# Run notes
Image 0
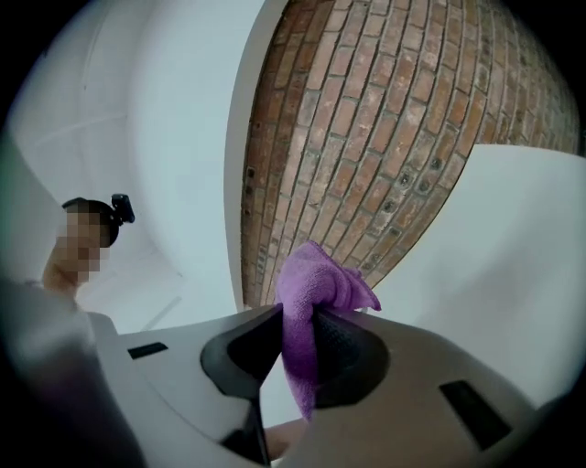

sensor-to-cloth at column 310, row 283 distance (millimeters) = 95
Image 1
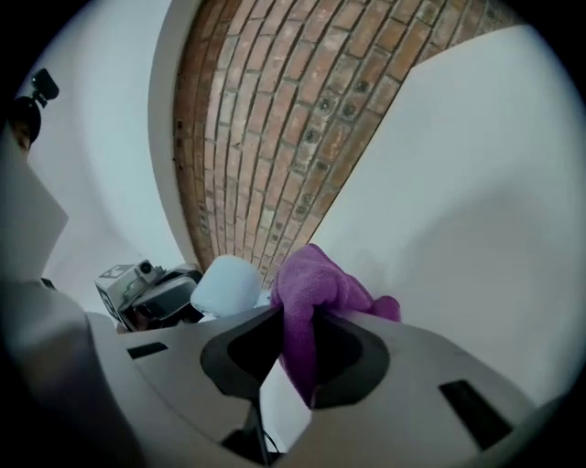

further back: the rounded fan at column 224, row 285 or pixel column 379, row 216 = pixel column 379, row 216
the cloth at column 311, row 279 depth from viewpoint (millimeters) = 98
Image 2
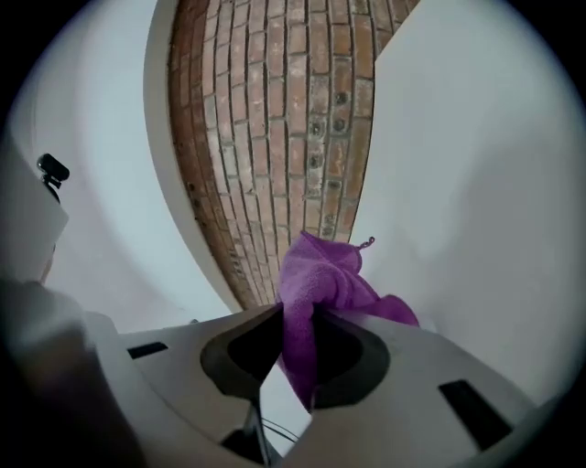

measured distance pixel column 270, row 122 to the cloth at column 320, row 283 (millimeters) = 445
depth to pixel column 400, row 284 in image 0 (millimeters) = 387
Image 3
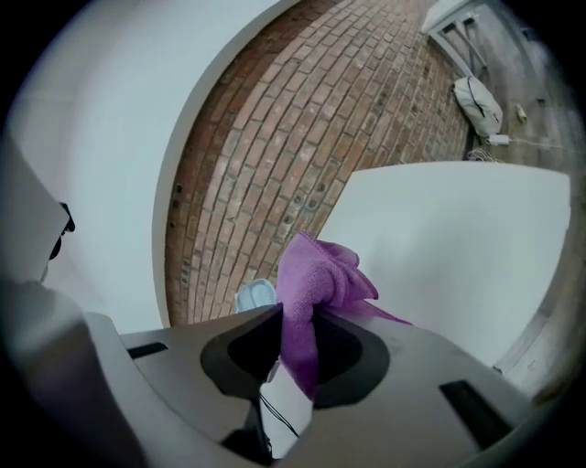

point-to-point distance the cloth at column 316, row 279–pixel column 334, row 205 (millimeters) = 520
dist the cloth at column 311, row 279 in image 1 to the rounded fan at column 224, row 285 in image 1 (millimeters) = 72
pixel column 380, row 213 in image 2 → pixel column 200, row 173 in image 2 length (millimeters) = 628
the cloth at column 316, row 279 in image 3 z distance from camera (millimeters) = 98
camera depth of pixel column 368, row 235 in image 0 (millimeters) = 454
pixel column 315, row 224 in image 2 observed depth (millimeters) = 504
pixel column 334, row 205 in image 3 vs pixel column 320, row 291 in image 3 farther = pixel column 334, row 205 in image 3
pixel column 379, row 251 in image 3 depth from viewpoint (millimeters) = 260
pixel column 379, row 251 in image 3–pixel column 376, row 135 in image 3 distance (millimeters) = 545
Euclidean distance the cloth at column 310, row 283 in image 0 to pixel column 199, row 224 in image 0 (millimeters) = 710
